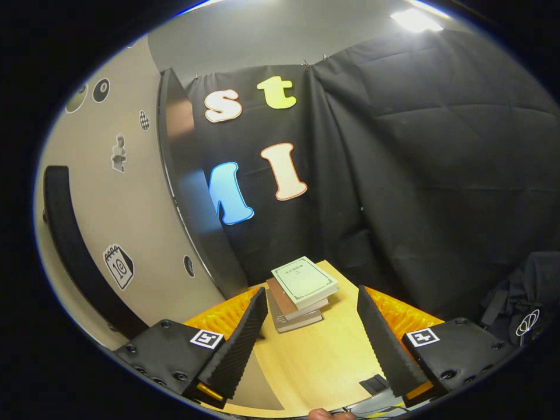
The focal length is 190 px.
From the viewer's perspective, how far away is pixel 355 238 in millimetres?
892

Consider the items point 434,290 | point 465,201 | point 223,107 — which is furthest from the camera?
point 223,107

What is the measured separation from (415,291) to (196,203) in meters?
0.964

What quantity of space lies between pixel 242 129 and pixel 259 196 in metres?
0.387

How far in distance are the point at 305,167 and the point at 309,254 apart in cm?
51.0

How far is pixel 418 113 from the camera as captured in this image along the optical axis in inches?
18.44

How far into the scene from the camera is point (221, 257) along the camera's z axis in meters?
0.465

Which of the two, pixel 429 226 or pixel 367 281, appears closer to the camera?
pixel 429 226

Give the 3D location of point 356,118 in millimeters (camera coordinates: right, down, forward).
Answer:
(333, -488, 718)

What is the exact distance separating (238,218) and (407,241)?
2.421ft

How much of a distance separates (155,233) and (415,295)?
1001 millimetres

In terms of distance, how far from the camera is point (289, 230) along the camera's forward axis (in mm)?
902

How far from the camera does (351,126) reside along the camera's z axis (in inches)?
29.28

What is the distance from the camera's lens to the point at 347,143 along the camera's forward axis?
78.0 cm

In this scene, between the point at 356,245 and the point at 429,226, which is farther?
the point at 356,245

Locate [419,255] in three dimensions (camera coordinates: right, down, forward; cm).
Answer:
(57.9, 21.8, 60.1)

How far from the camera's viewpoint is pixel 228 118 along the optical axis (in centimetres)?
79.7

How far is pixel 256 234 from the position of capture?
853 millimetres

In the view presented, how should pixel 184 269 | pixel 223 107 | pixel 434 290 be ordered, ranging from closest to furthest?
1. pixel 184 269
2. pixel 434 290
3. pixel 223 107

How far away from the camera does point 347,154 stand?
31.84 inches

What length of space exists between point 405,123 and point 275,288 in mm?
879

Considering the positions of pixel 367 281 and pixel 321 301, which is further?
pixel 367 281

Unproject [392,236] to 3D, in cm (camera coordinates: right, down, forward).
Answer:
(48.3, 13.1, 69.5)
